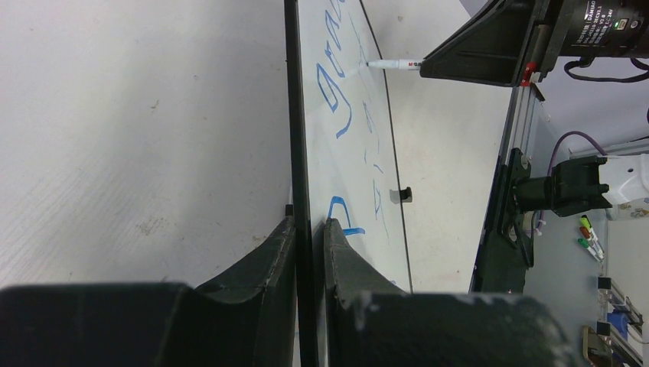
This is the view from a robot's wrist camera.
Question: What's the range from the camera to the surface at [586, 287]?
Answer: 0.796 m.

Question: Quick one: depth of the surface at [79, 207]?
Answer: 0.242 m.

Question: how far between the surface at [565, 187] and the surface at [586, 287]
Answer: 0.435 m.

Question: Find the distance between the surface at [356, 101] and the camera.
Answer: 0.254 m.

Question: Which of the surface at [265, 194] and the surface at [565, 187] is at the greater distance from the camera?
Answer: The surface at [565, 187].

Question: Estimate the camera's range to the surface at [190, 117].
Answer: 0.298 m.

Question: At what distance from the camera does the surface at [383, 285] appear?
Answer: 0.077 m.

